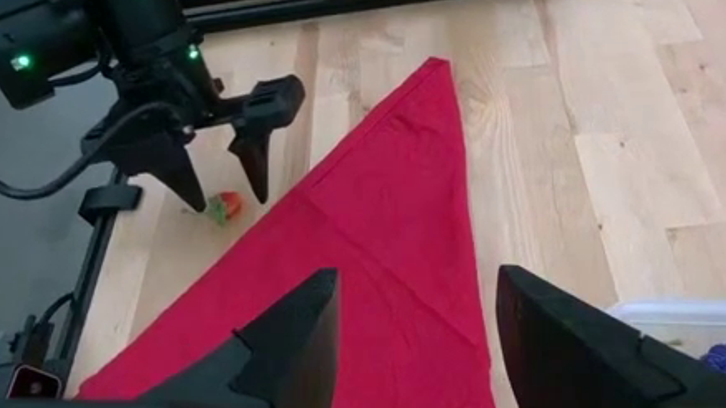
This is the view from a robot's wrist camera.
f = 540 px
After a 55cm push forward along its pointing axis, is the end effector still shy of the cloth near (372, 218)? No.
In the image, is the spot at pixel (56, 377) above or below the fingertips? Below.
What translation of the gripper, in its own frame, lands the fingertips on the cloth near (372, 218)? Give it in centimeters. left: 0.6, down: 11.7, forward: 31.5
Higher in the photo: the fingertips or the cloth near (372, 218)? The cloth near (372, 218).
